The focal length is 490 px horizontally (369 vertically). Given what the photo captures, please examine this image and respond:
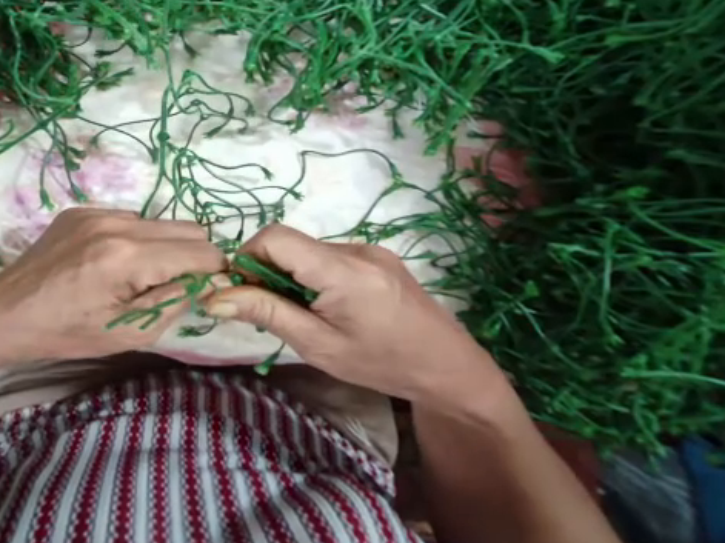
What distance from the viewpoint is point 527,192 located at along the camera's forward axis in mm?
348

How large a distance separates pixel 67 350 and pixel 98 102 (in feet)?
0.601

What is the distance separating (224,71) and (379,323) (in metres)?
0.209

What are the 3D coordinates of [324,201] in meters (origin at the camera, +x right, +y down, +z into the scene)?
(-0.019, -0.053, 0.294)

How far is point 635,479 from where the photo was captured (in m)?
0.926

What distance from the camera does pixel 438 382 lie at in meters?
0.226

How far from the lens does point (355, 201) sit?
0.998 ft

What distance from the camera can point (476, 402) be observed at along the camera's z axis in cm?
23.9

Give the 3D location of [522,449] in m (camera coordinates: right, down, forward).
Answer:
(0.056, 0.090, 0.264)

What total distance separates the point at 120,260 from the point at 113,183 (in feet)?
0.358

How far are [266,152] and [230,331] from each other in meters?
0.135

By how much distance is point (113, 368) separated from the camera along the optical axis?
1.308 feet

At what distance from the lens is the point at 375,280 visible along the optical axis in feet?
0.670

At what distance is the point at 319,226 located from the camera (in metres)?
0.293

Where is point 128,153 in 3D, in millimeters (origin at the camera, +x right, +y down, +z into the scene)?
(-123, -83, 243)

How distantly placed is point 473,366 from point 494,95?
0.746ft

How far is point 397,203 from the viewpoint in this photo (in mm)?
315
